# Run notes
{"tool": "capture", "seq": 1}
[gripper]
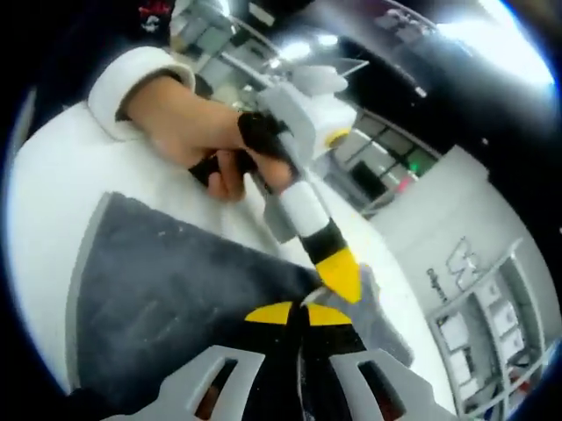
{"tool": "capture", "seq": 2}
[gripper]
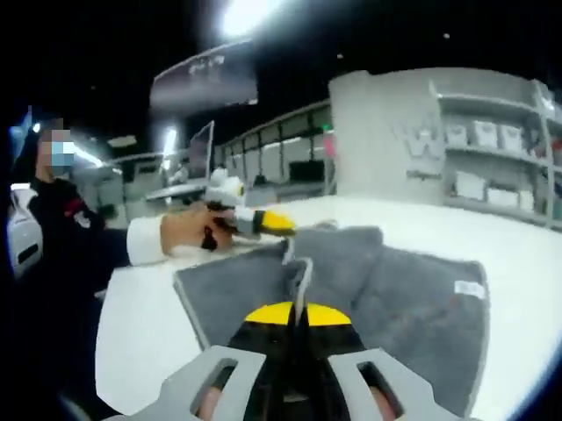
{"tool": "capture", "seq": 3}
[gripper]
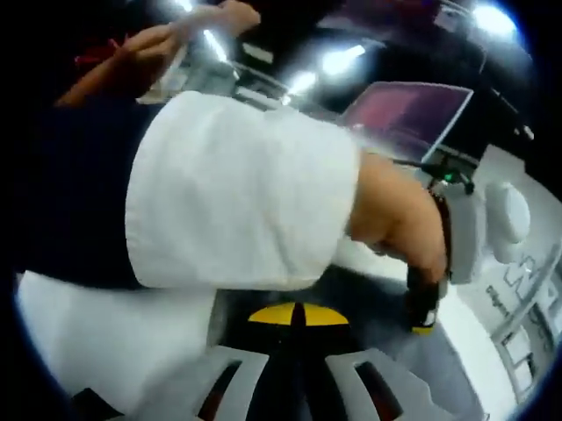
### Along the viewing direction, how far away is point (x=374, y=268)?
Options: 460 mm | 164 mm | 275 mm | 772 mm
275 mm

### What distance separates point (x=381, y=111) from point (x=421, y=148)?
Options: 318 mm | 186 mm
186 mm

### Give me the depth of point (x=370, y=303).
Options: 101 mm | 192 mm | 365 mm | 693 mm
192 mm

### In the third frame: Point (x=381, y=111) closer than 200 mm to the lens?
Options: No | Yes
No

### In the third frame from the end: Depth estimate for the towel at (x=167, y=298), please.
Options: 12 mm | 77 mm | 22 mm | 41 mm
77 mm

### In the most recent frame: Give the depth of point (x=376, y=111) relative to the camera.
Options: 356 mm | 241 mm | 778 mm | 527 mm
356 mm

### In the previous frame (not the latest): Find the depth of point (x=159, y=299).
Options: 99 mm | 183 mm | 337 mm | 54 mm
183 mm

